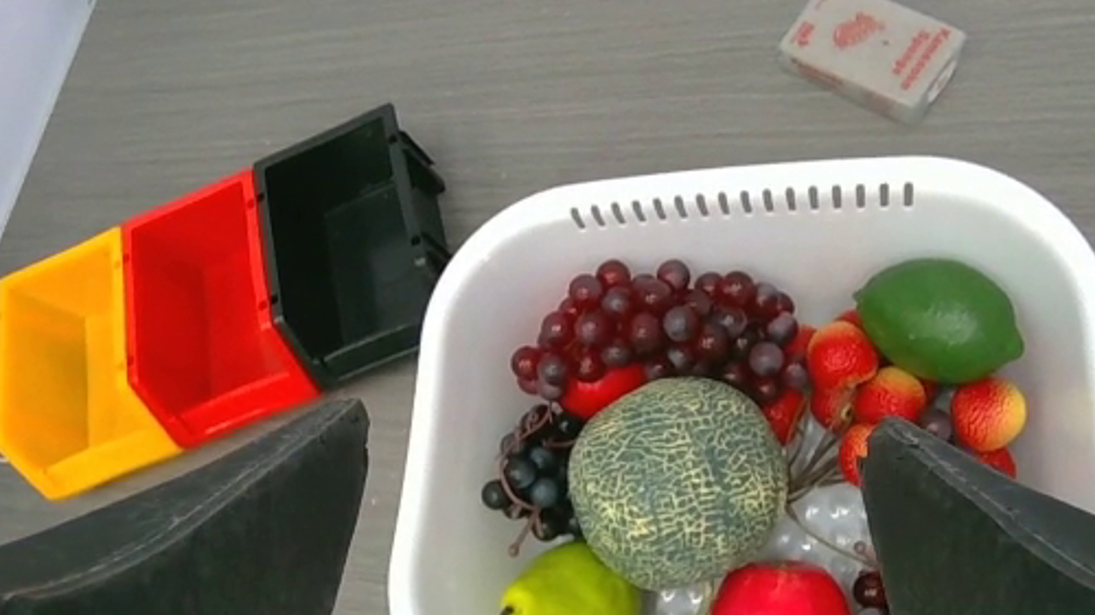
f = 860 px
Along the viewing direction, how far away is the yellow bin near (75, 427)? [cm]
roughly 68.6 cm
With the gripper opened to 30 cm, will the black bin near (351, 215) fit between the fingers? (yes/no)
yes
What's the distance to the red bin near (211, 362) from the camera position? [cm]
roughly 68.7 cm
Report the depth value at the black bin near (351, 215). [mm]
roughly 699 mm
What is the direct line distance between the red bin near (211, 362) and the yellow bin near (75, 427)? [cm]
roughly 12.3 cm
